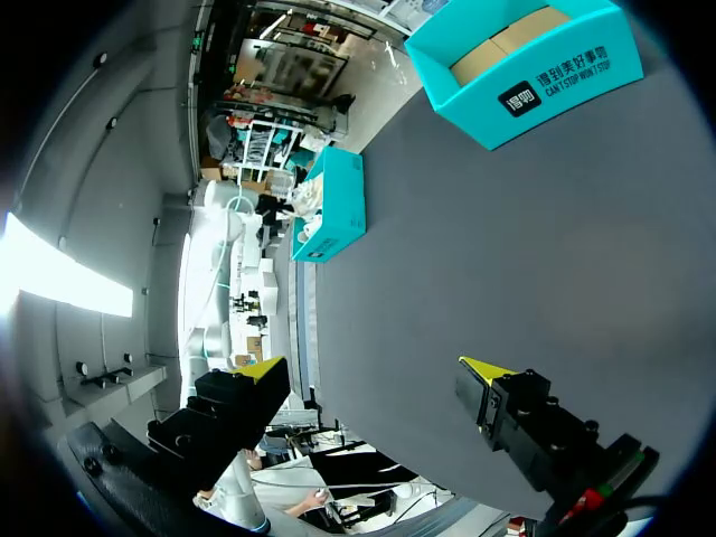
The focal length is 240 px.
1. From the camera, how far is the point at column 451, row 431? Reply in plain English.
Judging by eye, the point at column 451, row 431 is 365 millimeters from the camera.
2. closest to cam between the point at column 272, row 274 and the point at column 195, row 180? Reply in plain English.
Of the point at column 272, row 274 and the point at column 195, row 180, the lower depth value goes to the point at column 272, row 274.
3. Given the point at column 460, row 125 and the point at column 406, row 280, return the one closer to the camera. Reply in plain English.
Weighing the point at column 460, row 125 against the point at column 406, row 280 for camera distance, the nearer is the point at column 460, row 125.
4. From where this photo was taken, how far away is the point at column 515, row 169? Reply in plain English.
Looking through the camera, the point at column 515, row 169 is about 297 millimeters away.
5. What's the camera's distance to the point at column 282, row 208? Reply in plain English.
The point at column 282, row 208 has a depth from the camera of 816 millimeters.
